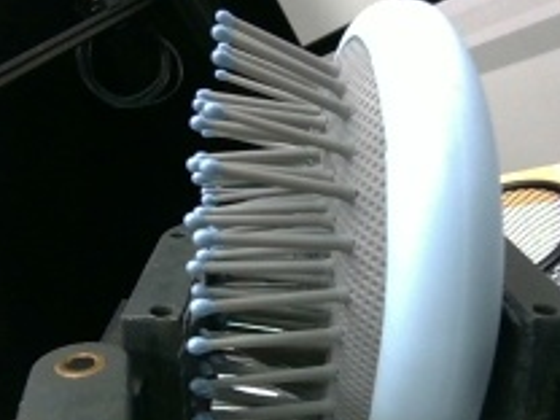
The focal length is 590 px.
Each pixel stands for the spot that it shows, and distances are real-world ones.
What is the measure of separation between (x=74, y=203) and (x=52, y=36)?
40.4cm

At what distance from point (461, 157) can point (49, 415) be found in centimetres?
5.5

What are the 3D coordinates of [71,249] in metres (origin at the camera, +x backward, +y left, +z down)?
(-1.408, 0.503, 0.095)

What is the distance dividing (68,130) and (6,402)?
0.648 m

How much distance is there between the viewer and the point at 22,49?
1357mm

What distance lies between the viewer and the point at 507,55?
4.713ft

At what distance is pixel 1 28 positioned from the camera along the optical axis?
1331 millimetres

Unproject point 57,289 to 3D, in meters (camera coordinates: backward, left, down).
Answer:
(-1.381, 0.527, 0.189)

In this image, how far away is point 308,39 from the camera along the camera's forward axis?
172.0 centimetres

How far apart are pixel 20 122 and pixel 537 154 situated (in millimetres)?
1291

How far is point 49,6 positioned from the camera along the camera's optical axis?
4.625ft

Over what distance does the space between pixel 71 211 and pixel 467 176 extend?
1446mm

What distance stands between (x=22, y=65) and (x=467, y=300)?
1.389 metres

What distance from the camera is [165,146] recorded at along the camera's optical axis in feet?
5.191

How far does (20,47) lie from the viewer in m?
1.355

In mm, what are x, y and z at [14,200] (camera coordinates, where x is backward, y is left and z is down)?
(-1330, 604, -21)

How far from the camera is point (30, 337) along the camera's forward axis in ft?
4.369

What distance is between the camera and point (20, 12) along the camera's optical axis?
4.475ft
